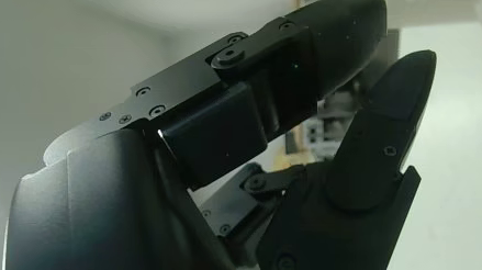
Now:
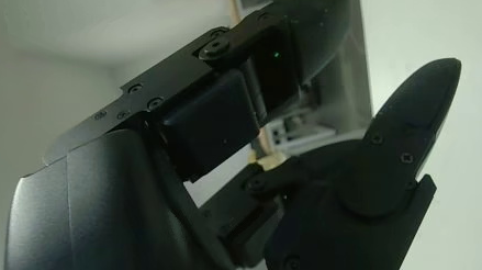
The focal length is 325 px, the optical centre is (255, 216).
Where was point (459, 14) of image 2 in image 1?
[480, 54]
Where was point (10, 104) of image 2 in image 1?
[63, 57]
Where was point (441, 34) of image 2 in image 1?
[462, 70]
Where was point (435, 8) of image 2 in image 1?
[461, 42]
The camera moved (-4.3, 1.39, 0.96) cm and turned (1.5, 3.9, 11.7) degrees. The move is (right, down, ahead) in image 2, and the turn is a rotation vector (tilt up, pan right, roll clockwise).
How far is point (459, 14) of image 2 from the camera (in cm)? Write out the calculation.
Match in image 1: (480, 54)
Lens distortion: small
Corrected for the turn = (480, 54) rotated by (-1.5, -3.9, -11.7) degrees = (412, 33)
Parallax in x = 412 − 459 = -47 px
Pixels from centre = 412 − 255 = 157 px
Depth = (focal length × move right − pixels from centre × move ahead) / parallax = (325 × (-4.3) − 157 × 0.96) / (-47) = (-1397.5 − 150.72) / (-47) = -1548.22 / (-47) = 32.9 cm
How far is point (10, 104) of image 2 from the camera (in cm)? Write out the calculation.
Match in image 1: (63, 57)
Lens distortion: small
Corrected for the turn = (63, 57) rotated by (-1.5, -3.9, -11.7) degrees = (5, 106)
Parallax in x = 5 − 10 = -5 px, too small to triangulate
Depth ≈ 295.1 cm
